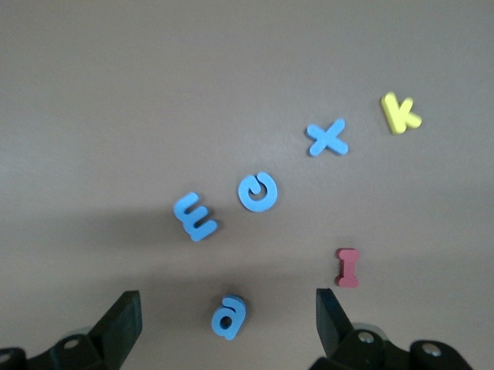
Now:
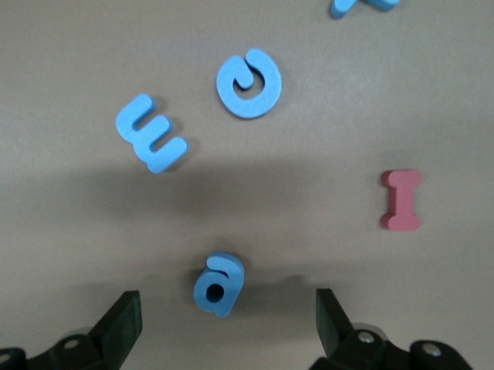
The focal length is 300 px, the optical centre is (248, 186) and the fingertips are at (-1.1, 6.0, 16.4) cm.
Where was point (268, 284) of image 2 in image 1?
[261, 318]
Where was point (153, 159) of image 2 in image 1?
[194, 232]
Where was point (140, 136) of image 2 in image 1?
[188, 217]
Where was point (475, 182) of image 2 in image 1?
[393, 259]
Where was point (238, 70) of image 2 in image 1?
[252, 183]
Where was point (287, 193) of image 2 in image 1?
[277, 258]
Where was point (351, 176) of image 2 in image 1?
[317, 250]
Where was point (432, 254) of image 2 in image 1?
[367, 304]
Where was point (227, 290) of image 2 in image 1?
[234, 321]
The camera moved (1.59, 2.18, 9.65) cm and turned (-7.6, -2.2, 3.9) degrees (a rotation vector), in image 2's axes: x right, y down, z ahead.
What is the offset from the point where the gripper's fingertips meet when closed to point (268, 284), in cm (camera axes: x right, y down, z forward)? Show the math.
Match in image 1: (261, 318)
Lens distortion: small, but the parallax is too slight for a reliable depth
Depth by eye ≈ 16.6 cm
Right of the camera = (x - centre x) × depth / focal length = (268 - 248) × 16.6 / 300 = 1.1 cm
Down from the camera = (y - centre y) × depth / focal length = (284 - 186) × 16.6 / 300 = 5.4 cm
From the fingertips = (right, down, depth) - fingertips = (1.1, 5.4, 16.6) - (-1.1, 6.0, 16.4) = (2.2, -0.6, 0.2) cm
Between the fingers? maybe
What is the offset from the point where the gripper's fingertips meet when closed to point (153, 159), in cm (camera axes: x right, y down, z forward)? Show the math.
Match in image 1: (194, 232)
Lens distortion: small
Without the rotation = (194, 232) rotated by (7.6, 2.2, -3.9) degrees = (208, 195)
Parallax in x = 208 - 153 = 55 px
Pixels from centre = 208 - 248 = -40 px
Depth = (focal length × move right - pixels from centre × move ahead) / parallax = (300 × 1.59 - (-40) × 9.65) / 55 = (477 - (-386)) / 55 = 863 / 55 = 15.7 cm
Right of the camera = (x - centre x) × depth / focal length = (153 - 248) × 15.7 / 300 = -5.0 cm
Down from the camera = (y - centre y) × depth / focal length = (159 - 186) × 15.7 / 300 = -1.4 cm
From the fingertips = (right, down, depth) - fingertips = (-5.0, -1.4, 15.7) - (-1.1, 6.0, 16.4) = (-3.9, -7.4, -0.7) cm
Between the fingers? no
